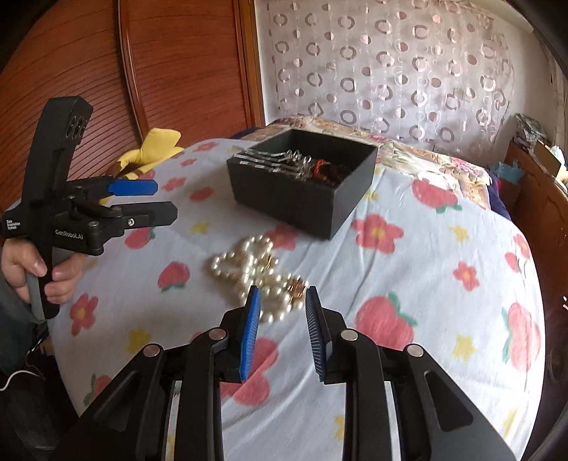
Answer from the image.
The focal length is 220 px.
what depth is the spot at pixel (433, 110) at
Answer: 1.29m.
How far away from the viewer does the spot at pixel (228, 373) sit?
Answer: 0.06m.
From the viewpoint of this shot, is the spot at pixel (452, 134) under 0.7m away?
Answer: No.
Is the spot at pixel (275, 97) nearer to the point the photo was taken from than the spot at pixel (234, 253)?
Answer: No.
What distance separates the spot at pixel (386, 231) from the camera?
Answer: 0.21m.
